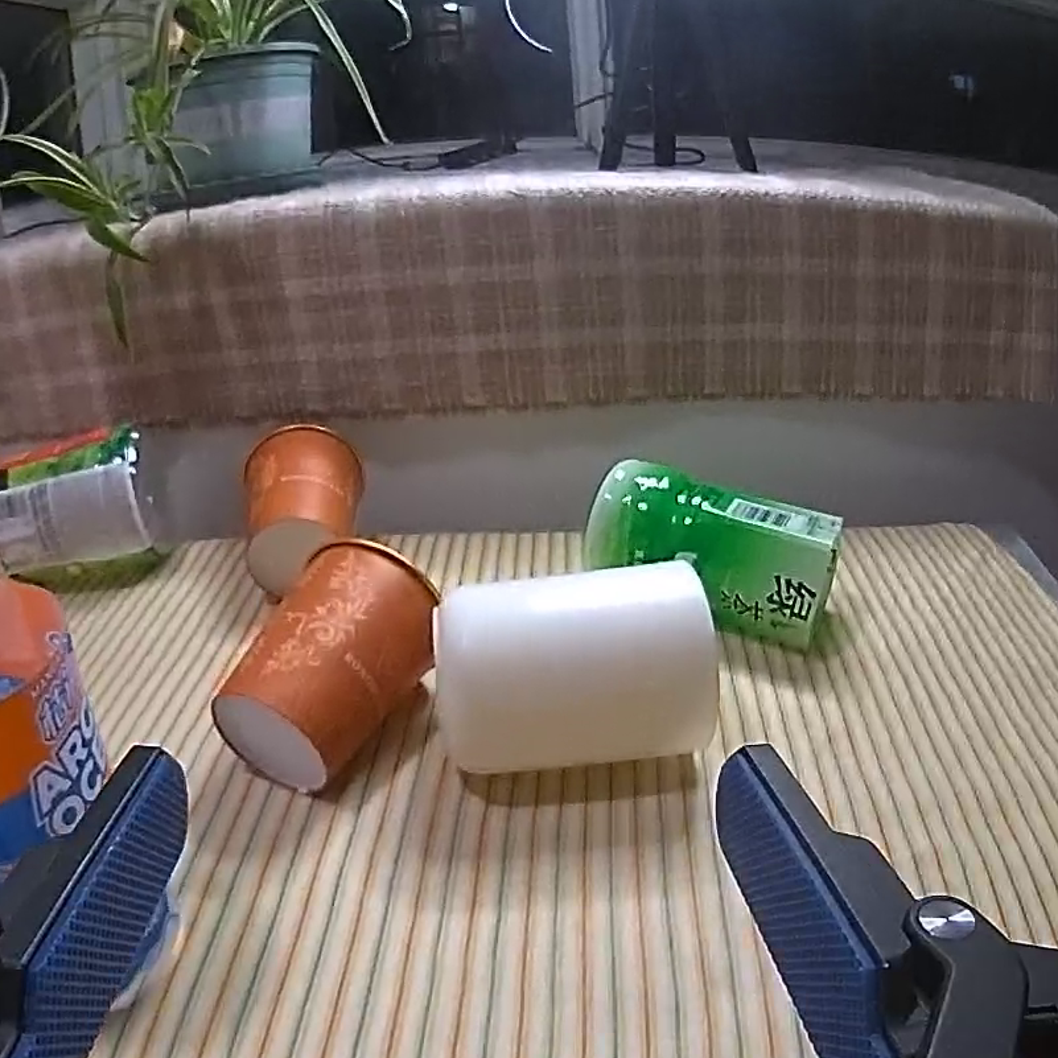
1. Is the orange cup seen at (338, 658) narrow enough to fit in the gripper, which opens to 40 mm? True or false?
False
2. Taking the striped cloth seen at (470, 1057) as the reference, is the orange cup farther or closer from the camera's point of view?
Farther
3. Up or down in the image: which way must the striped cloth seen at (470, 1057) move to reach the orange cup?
Up
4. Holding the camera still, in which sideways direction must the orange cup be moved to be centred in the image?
Right
